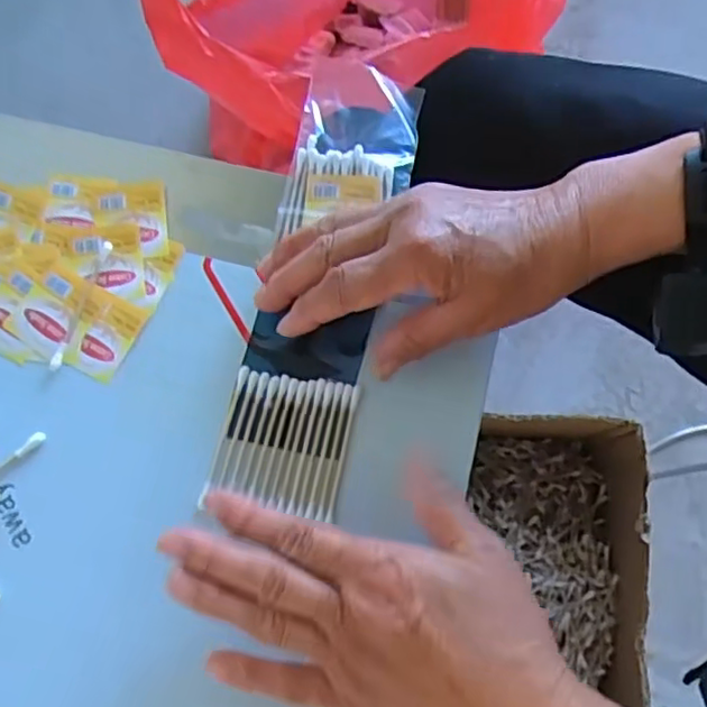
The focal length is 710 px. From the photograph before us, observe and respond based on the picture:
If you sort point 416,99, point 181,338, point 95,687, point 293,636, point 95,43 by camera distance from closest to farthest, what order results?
1. point 293,636
2. point 95,687
3. point 181,338
4. point 416,99
5. point 95,43

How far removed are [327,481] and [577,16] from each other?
85.0cm

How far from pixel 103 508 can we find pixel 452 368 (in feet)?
0.614

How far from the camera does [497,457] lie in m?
0.772

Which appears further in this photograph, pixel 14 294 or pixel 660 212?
pixel 14 294

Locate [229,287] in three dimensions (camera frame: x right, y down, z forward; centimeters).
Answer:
(-6.6, -3.5, 38.0)

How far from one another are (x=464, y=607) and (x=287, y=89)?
0.506 m

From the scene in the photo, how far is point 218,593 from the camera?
0.295 meters

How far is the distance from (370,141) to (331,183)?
32 millimetres

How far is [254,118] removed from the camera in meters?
0.700

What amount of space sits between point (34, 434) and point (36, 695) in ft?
0.398

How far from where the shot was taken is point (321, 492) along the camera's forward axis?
0.351 meters

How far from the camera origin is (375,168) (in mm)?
385

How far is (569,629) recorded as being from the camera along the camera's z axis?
2.248 ft

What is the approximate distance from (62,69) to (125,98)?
0.093m

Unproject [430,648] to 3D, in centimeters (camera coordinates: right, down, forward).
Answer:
(3.0, 11.5, 27.8)

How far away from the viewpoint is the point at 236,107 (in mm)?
685

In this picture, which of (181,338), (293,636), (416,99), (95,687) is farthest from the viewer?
(416,99)

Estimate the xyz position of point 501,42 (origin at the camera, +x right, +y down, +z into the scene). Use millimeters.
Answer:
(151, -319, 729)

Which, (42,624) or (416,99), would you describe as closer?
(42,624)

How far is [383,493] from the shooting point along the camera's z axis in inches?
13.06

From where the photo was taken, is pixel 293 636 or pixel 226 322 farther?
pixel 226 322

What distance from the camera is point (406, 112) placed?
41.1 cm
